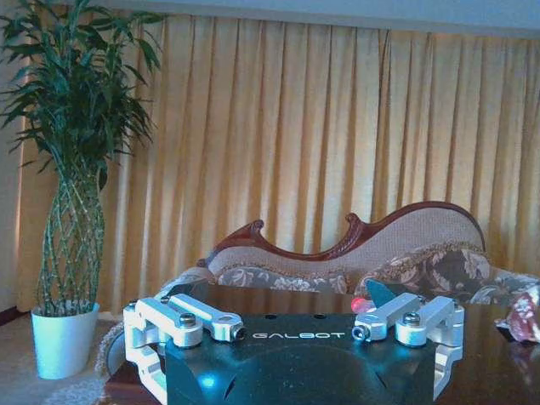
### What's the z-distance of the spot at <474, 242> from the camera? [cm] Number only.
193

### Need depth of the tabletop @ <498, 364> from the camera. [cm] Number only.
51

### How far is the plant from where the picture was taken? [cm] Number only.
184

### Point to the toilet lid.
Not in the image.

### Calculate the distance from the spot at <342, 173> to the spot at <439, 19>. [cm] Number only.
121

